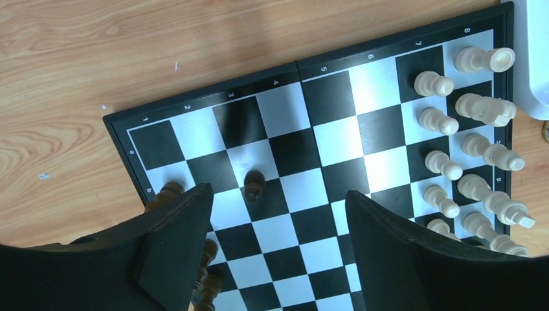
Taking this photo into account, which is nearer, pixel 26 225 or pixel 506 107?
pixel 506 107

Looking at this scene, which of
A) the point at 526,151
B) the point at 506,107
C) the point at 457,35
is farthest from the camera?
the point at 526,151

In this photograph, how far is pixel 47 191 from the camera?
0.757ft

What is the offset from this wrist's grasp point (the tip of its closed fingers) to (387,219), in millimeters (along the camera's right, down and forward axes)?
(39, 3, -52)

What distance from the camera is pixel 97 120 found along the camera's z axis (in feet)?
0.693

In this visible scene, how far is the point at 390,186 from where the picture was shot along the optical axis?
0.215 meters

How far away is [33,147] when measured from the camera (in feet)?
0.715

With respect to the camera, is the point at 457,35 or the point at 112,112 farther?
the point at 112,112

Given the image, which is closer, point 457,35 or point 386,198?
point 457,35

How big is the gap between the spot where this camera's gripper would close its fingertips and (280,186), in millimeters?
65

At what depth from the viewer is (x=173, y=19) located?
0.618ft

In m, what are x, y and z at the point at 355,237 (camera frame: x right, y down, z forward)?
(0.035, 0.036, 0.128)

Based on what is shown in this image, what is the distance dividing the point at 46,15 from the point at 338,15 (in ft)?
0.647

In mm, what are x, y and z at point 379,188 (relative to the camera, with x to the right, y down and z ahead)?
(77, 23, 215)

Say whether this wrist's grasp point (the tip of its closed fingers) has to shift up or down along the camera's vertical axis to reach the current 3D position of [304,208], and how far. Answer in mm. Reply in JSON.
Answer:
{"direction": "down", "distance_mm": 21}

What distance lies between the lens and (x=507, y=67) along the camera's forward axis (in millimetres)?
157

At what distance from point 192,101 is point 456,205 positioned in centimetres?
19.6

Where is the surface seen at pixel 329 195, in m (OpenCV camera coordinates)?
(0.039, 0.029, 0.217)

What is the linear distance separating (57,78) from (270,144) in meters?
0.163

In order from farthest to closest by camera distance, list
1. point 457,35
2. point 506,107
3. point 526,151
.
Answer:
1. point 526,151
2. point 457,35
3. point 506,107

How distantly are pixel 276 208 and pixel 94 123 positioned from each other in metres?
0.154

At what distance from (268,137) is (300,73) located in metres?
0.049

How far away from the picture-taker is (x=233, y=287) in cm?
24.7

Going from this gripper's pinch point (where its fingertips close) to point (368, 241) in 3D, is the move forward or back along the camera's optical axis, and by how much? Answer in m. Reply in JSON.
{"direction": "back", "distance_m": 0.040}

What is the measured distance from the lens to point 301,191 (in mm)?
215

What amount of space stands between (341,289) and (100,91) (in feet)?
0.837

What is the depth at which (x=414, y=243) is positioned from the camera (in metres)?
0.075
